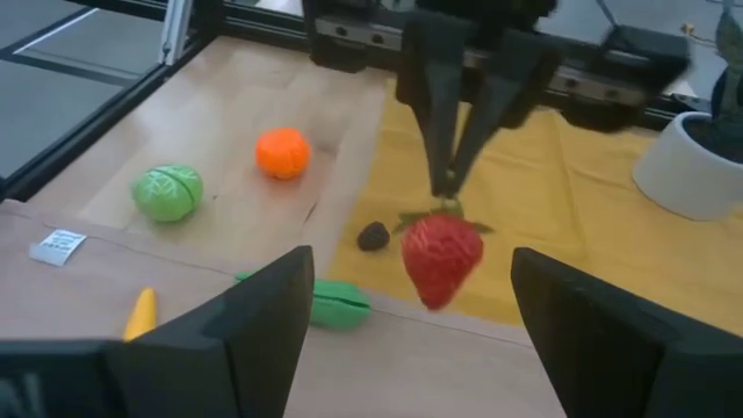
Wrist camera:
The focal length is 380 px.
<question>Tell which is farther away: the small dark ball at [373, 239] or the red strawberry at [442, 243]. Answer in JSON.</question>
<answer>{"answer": "small dark ball"}</answer>
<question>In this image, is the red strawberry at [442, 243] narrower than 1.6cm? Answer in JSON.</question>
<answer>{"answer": false}</answer>
